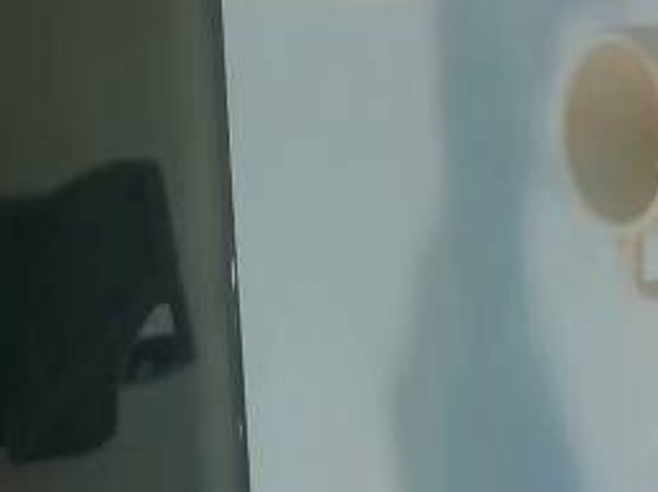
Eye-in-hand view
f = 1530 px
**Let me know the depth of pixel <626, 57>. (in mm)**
413 mm

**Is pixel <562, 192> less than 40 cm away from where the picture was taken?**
Nope

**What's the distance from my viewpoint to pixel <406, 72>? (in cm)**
62.8 cm

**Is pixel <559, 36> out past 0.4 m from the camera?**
Yep

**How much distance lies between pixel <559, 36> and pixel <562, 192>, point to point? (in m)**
0.052 m

